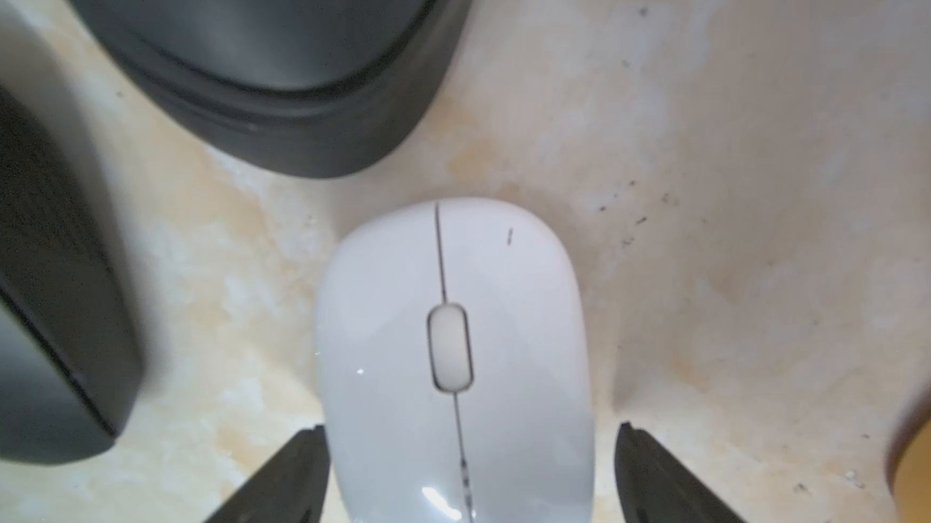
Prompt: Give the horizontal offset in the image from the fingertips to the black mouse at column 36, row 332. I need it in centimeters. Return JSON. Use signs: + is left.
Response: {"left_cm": 8.7}

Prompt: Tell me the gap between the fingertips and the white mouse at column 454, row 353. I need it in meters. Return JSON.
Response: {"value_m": 0.038}

